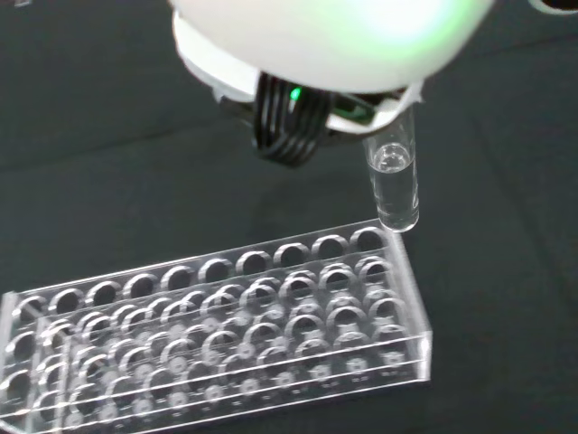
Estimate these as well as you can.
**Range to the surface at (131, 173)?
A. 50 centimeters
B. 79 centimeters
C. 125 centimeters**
A. 50 centimeters

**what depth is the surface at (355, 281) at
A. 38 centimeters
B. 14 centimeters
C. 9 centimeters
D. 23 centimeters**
A. 38 centimeters

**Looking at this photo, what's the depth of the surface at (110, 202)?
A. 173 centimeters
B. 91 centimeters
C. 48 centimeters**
C. 48 centimeters

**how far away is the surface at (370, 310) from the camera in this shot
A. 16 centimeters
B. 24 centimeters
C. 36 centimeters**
C. 36 centimeters

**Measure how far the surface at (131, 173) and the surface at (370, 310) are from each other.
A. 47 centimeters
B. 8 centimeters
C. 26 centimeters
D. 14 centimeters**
C. 26 centimeters

